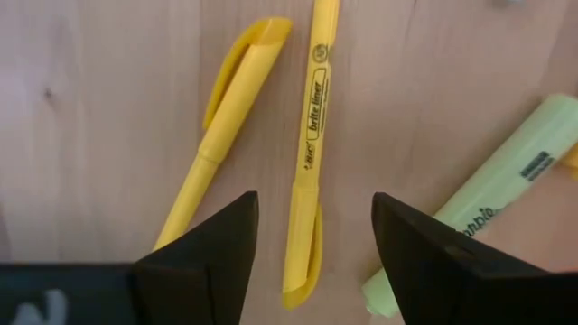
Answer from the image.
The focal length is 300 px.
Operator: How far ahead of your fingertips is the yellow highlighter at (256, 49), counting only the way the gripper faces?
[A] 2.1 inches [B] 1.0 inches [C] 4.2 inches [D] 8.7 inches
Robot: [B] 1.0 inches
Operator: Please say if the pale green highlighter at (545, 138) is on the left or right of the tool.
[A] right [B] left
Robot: [A] right
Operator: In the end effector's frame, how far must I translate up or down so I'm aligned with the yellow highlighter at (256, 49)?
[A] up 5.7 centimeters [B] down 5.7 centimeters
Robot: [A] up 5.7 centimeters
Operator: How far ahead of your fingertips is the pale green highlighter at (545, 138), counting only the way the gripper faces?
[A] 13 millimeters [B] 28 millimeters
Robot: [A] 13 millimeters
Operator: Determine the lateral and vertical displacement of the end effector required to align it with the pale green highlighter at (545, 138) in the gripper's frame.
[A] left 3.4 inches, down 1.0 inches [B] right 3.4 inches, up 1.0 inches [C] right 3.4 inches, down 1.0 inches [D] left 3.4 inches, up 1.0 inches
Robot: [B] right 3.4 inches, up 1.0 inches
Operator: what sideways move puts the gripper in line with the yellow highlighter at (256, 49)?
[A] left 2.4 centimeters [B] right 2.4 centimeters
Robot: [A] left 2.4 centimeters
